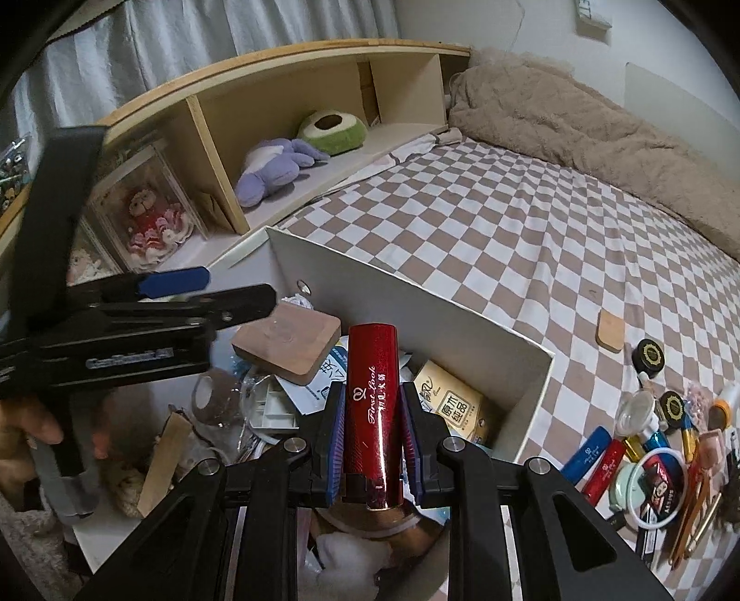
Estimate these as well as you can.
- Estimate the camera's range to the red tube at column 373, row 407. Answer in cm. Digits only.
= 10.7
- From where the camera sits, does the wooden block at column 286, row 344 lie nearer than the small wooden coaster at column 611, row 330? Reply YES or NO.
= YES
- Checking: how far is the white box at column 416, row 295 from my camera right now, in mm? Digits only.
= 187
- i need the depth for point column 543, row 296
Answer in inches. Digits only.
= 12.2
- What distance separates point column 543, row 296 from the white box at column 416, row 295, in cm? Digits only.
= 22.3
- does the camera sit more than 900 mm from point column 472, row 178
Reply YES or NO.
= NO
